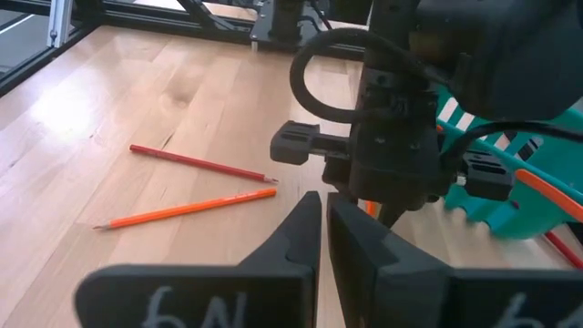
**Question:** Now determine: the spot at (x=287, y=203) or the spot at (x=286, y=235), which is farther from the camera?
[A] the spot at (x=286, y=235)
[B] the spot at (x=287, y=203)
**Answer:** B

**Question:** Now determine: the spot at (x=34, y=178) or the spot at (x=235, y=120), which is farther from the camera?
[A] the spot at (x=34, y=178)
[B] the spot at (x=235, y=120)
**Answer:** B

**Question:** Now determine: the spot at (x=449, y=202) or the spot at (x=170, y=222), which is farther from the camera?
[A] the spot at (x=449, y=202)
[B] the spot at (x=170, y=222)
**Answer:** A

